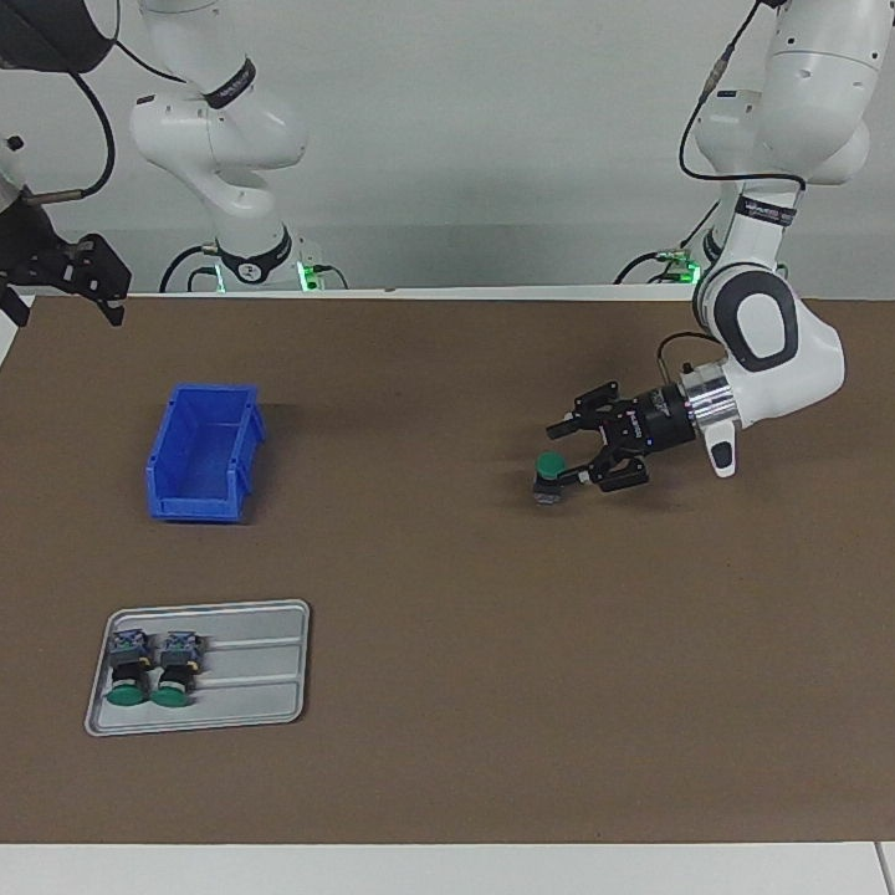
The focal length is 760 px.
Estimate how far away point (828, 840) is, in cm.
78.7
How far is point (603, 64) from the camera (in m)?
1.564
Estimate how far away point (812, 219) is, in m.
1.925
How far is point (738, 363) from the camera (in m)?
0.857
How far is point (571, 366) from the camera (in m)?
1.167
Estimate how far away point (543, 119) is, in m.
1.672
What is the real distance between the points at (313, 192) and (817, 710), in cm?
150.7
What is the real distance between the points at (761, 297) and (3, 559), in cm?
96.0
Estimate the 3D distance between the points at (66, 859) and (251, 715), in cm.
21.4
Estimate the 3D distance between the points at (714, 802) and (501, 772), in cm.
22.6
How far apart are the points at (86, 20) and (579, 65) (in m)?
1.238
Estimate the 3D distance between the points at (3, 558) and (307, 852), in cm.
53.9
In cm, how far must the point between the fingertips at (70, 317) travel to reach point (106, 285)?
9.2
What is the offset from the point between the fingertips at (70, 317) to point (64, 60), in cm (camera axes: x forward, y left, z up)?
-20.1, -10.7, 14.5
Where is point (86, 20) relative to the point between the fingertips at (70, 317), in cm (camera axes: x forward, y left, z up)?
-21.2, -12.9, 16.7
